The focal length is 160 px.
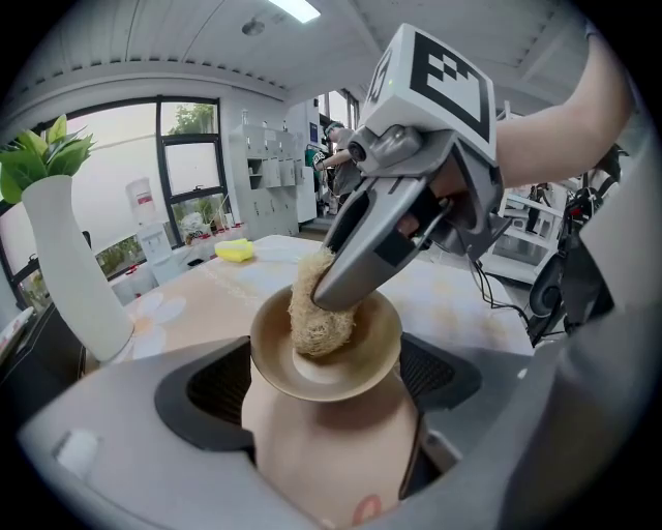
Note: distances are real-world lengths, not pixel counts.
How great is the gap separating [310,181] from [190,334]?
311.2cm

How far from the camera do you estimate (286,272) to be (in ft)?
0.891

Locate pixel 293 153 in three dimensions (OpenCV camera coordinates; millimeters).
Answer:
(-551, -1809, 2280)

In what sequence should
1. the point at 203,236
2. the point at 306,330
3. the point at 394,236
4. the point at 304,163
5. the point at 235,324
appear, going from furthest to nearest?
the point at 304,163 → the point at 203,236 → the point at 235,324 → the point at 306,330 → the point at 394,236

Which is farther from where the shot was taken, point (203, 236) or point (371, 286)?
point (203, 236)

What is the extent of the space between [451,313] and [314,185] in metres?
3.430

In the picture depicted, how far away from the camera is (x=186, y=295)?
21.1 centimetres

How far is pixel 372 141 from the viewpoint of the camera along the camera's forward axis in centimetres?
10.4

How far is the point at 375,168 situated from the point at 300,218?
286.5cm

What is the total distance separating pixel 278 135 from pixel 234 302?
8.958ft

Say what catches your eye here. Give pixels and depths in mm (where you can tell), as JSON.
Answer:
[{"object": "beige bowl", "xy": [364, 357]}, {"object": "scrubber", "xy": [316, 316], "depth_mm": 124}]

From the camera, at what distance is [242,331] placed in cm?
16.0

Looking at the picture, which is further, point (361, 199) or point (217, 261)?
point (217, 261)

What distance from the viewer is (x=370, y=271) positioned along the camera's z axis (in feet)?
0.336

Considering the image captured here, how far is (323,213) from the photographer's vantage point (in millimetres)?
3562

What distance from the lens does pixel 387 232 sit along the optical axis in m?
0.095

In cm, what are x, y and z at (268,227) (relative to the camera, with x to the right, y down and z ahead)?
(-88.3, -52.4, 227.0)

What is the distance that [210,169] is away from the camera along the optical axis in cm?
187.8
